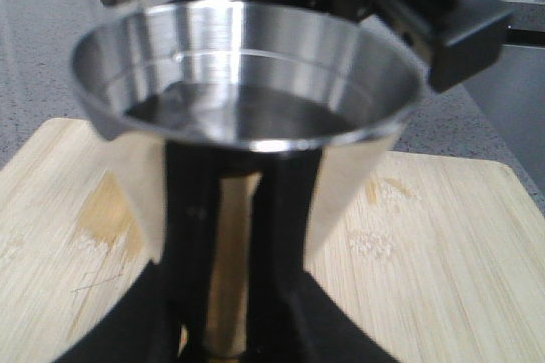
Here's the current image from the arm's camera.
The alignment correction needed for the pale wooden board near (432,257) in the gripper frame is 9.2 cm right and 5.6 cm down.
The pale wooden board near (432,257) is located 13.8 cm from the end effector's fingertips.
